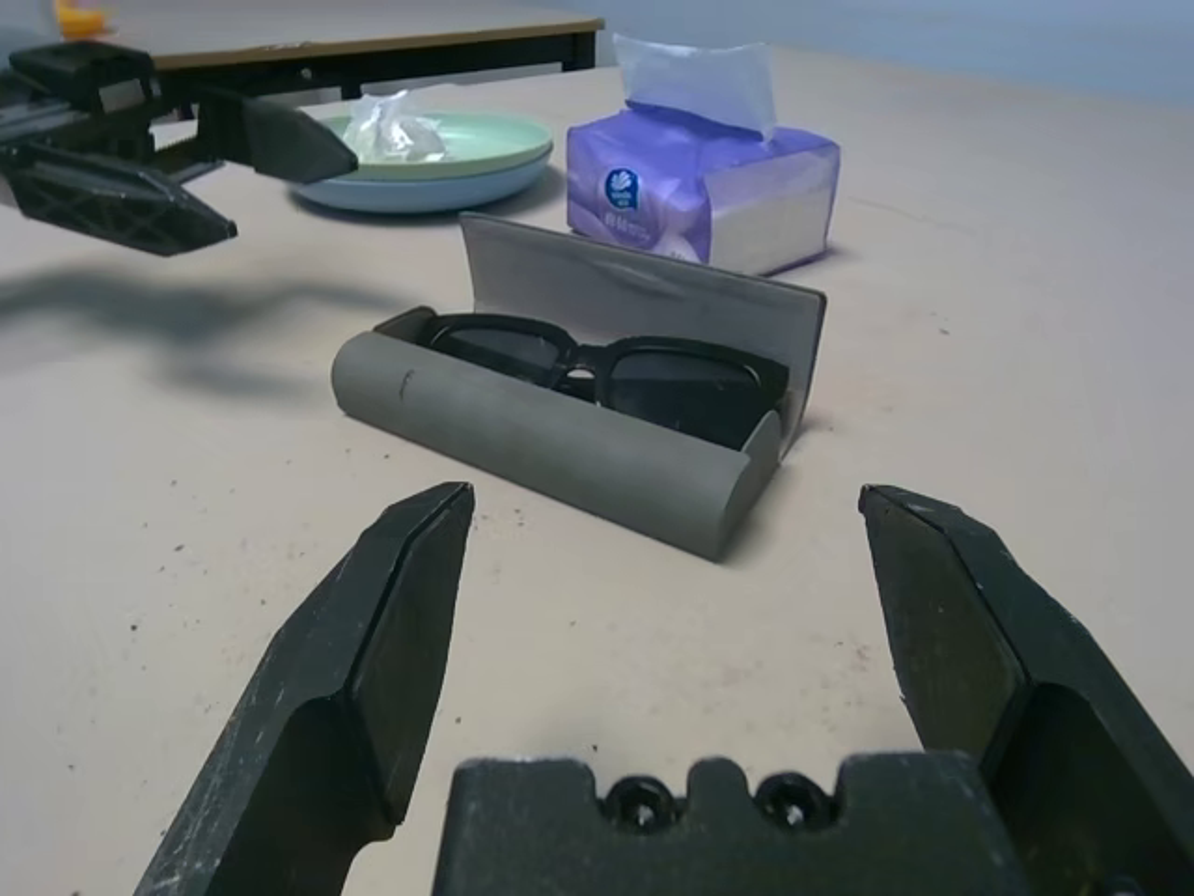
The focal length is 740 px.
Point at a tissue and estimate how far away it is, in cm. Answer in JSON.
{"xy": [691, 176], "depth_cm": 36.4}
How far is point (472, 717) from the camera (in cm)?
16.7
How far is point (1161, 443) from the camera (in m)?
0.273
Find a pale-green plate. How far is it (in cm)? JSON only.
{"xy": [482, 140], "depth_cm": 55.9}
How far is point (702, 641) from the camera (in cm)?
18.9
